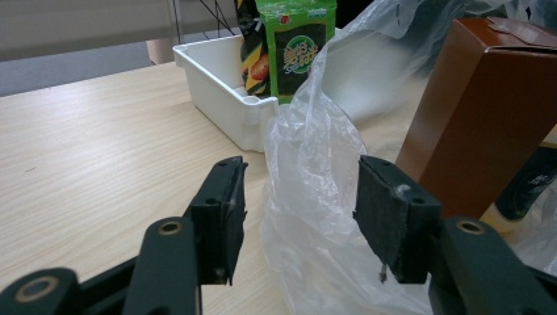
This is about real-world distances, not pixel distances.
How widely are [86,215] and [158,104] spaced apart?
209 millimetres

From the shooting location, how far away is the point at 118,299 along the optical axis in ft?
0.20

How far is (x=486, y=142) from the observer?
15.0 cm

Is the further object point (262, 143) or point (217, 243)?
point (262, 143)

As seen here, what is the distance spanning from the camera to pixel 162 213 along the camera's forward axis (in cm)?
27.3

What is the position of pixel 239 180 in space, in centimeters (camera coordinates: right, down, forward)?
(-1.2, 0.7, 9.0)

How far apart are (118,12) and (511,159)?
168.7 cm

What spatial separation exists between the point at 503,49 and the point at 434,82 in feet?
0.17

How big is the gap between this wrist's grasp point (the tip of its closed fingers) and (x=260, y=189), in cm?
19.7

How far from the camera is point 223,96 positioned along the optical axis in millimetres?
321

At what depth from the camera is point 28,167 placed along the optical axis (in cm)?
30.7

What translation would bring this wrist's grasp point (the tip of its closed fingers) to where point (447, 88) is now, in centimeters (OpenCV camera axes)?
(8.2, -4.5, 4.1)

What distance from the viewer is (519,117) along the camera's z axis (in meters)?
0.14

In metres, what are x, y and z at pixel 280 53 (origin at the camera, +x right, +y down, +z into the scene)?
(0.003, -0.143, 0.387)

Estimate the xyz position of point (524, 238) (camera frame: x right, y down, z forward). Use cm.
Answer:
(22.1, 7.2, 25.4)

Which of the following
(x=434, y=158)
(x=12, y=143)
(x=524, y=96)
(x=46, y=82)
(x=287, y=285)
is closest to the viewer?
(x=524, y=96)

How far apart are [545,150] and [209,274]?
0.25 m

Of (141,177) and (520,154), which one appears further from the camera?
(141,177)

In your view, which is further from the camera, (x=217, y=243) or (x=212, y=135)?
(x=212, y=135)

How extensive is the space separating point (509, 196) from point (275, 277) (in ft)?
0.68

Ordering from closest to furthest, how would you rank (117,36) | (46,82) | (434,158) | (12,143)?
1. (434,158)
2. (12,143)
3. (117,36)
4. (46,82)

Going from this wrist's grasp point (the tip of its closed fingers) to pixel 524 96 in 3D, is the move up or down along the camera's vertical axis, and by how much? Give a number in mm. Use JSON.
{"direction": "up", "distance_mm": 36}

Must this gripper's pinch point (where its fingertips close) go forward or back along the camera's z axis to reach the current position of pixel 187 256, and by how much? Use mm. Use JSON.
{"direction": "back", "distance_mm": 54}

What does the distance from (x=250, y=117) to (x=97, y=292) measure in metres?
0.24

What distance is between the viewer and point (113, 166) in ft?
1.04

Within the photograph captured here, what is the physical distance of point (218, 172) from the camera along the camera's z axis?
0.09 m

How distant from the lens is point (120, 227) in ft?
0.84
